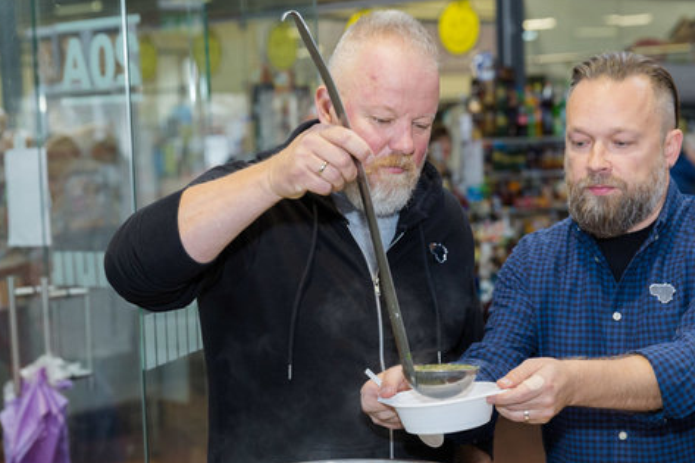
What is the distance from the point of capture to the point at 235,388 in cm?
203

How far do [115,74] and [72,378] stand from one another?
1.19 meters

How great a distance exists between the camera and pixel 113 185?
492cm

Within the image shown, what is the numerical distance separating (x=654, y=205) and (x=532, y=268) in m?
0.25

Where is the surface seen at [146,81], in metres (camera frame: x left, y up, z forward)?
(0.97, 0.72, 5.58)

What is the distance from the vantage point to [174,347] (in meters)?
3.23

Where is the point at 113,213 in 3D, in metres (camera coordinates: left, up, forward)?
(0.97, 0.07, 4.83)

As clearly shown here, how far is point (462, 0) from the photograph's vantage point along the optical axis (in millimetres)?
9545

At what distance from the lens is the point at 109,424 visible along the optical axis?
14.9 feet

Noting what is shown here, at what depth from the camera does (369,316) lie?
6.57ft

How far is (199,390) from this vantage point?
4.21 metres

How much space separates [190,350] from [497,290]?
1437 mm

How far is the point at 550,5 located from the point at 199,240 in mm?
11368

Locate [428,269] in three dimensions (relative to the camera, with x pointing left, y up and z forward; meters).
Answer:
(-0.15, -0.07, 2.07)

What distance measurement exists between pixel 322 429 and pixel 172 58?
3.80 metres

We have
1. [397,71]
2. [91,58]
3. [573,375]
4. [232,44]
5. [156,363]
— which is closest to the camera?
[573,375]

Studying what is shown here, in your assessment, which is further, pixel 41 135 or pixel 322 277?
pixel 41 135

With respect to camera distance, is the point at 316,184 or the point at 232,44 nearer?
the point at 316,184

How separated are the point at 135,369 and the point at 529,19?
9.20 m

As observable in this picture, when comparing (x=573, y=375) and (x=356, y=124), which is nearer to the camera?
(x=573, y=375)

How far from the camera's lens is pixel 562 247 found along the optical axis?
1987 millimetres

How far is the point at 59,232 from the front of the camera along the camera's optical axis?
4.49 m

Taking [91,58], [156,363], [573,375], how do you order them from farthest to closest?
[91,58] > [156,363] > [573,375]
